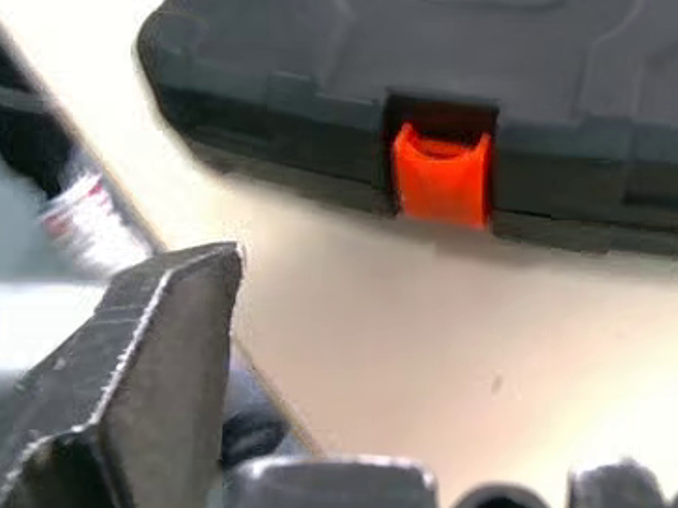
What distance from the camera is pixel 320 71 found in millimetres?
232

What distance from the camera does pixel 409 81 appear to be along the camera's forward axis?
8.75 inches

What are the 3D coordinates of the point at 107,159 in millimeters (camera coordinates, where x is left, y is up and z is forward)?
(93, 39, 314)

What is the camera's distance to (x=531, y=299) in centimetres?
23.6

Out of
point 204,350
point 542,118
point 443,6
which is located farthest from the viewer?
point 443,6

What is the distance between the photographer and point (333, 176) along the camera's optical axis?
0.26 metres

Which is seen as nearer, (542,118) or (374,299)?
(542,118)

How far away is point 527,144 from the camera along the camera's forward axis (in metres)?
0.21

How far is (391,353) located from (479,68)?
0.09 m

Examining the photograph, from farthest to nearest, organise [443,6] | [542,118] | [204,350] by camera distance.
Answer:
1. [443,6]
2. [542,118]
3. [204,350]

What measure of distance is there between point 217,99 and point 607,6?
0.13m

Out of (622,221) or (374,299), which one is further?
(374,299)

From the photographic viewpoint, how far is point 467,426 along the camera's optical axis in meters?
0.22

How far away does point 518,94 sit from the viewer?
0.688ft

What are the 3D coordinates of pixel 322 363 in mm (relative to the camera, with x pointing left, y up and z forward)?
(5, -35, 243)

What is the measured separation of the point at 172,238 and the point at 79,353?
21.8cm

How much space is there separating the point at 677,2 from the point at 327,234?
0.14m

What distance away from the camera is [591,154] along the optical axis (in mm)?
203

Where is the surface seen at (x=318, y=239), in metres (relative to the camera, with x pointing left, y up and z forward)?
(0.007, 0.005, 0.268)

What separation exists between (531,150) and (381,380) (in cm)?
8.5

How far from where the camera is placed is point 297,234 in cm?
27.1

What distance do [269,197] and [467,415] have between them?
11.3 cm
